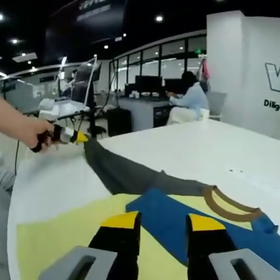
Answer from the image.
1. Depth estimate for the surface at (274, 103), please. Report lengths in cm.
The surface at (274, 103) sits about 159.2cm away.
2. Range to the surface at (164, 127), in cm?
Approximately 79.4cm.
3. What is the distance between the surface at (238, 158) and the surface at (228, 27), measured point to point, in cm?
roughly 258.7cm
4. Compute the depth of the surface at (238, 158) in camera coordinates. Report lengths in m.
The camera is 0.444m from the surface at (238, 158).
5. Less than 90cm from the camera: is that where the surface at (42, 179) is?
yes
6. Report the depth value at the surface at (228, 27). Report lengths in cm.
About 168.3cm from the camera.
